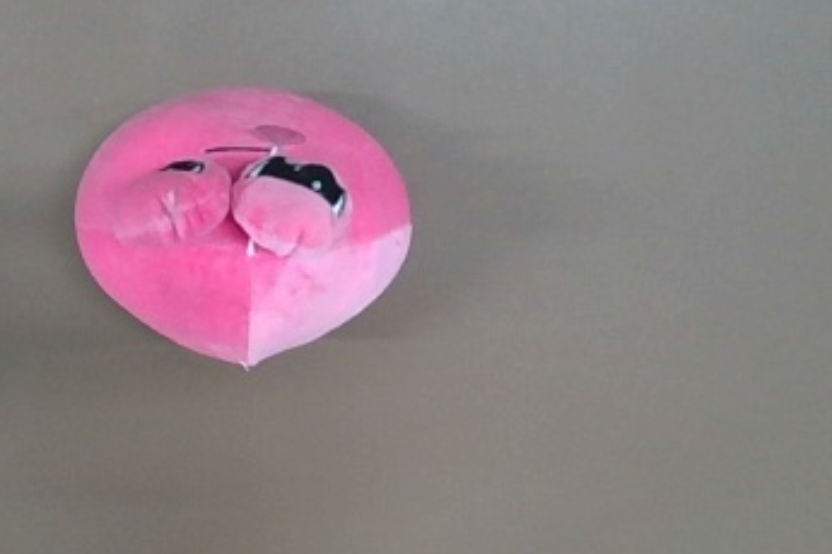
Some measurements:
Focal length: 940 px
Query: Can I get the width of the pink plush toy at (242,210), in millimeters? Roughly is fine. Answer in JSON.
Result: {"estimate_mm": 174}
